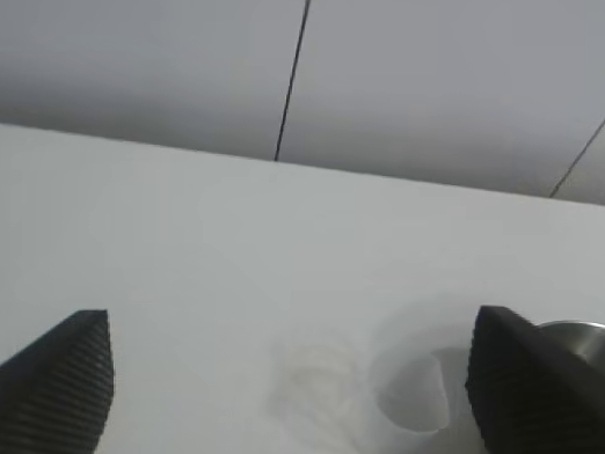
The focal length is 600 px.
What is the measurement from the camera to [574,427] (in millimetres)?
85

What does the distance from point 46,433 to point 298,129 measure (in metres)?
0.672

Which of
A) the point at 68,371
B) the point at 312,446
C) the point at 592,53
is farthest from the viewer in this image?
the point at 592,53

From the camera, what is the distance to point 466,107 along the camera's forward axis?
2.390 feet

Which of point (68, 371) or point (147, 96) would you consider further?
point (147, 96)

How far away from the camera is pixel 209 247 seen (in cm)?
60.4

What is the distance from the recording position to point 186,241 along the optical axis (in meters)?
0.602

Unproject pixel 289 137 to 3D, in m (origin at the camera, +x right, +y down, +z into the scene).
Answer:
(-0.017, -0.115, 0.759)

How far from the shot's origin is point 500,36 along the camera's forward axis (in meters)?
0.653

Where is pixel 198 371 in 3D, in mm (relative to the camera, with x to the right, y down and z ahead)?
(-89, 124, 519)

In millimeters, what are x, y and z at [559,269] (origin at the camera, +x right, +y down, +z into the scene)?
(285, 47, 674)

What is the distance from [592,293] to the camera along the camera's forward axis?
65.8cm

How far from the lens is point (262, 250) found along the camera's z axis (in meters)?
0.613

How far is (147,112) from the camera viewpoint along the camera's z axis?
0.727m

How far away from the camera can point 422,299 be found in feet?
2.010

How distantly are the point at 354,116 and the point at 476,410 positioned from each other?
2.096 ft

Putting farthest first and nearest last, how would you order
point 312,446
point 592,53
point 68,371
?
point 592,53
point 312,446
point 68,371

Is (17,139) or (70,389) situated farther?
(17,139)

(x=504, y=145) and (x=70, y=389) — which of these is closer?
(x=70, y=389)

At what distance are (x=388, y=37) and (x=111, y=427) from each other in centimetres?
47.2

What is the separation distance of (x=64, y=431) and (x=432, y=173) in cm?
75.5

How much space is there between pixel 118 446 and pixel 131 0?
43.1 cm

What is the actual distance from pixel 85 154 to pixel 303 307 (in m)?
0.293
